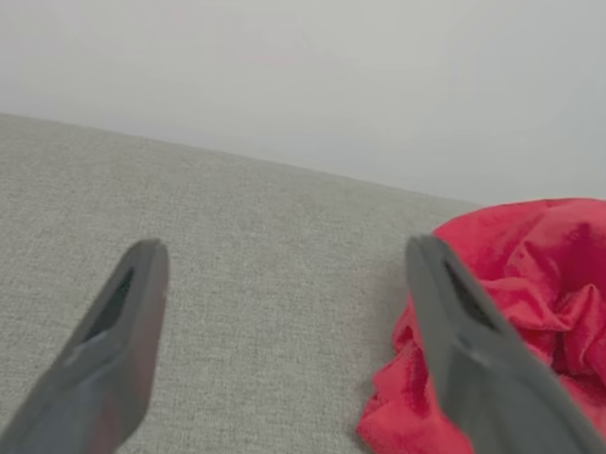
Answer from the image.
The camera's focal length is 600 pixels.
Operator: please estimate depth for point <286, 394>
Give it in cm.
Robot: 28.8 centimetres
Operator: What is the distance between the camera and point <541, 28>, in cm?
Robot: 61.9 centimetres
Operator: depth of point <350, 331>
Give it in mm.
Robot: 330 millimetres
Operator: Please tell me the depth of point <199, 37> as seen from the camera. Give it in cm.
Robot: 59.4 centimetres
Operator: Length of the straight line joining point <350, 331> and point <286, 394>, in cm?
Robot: 5.8 centimetres
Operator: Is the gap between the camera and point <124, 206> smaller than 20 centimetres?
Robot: Nope
